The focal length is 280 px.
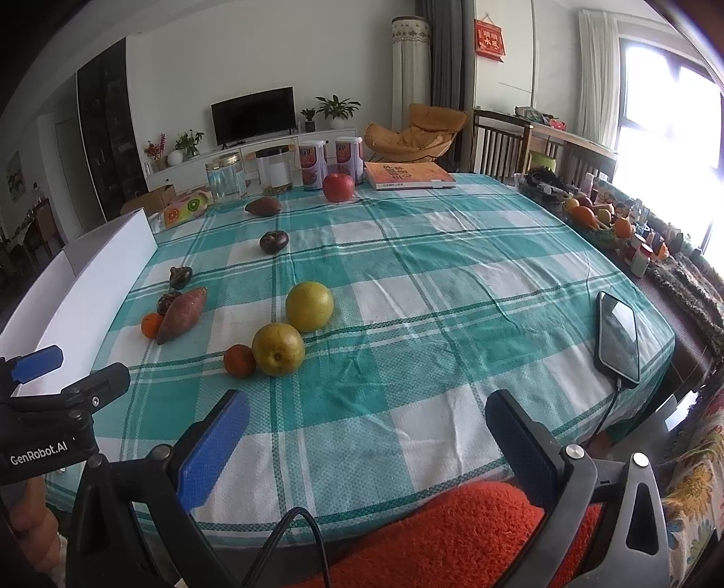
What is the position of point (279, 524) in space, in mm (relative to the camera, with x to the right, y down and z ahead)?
(-61, 149, 145)

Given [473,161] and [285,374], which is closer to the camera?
[285,374]

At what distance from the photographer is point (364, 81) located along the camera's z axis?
2.151 metres

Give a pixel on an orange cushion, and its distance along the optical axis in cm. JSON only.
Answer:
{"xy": [453, 533], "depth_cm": 11.9}

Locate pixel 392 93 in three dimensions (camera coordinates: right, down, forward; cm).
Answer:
(28.0, -230.1, 228.0)

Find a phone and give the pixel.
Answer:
[619, 335]

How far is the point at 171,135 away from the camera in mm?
1969

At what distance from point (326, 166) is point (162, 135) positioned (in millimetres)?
2913

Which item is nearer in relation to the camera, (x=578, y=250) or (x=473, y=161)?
(x=578, y=250)

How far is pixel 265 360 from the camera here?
22.4 cm

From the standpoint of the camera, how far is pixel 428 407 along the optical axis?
22.0cm

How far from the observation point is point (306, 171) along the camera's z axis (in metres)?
0.581

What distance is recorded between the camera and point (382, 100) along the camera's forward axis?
232.1 centimetres

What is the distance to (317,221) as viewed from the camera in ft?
1.578

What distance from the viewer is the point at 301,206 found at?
0.539 m

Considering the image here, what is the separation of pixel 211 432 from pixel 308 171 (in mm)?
626

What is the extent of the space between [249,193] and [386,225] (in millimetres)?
404

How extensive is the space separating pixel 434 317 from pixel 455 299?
44 millimetres

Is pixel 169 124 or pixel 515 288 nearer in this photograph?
pixel 515 288
